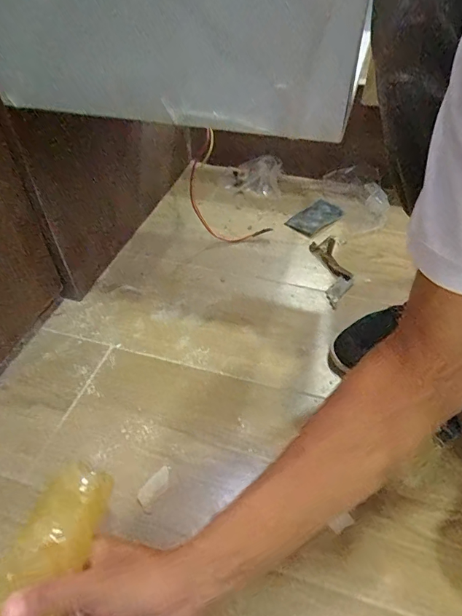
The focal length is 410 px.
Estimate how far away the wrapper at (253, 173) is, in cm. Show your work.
Endpoints: (225, 175), (282, 175)
Physical size ≈ 12.4 cm
Apparent size = 282 − 225 = 57 px
Depth = focal length × physical size ÷ apparent size = 410 × 12.4 ÷ 57 = 89.2 cm
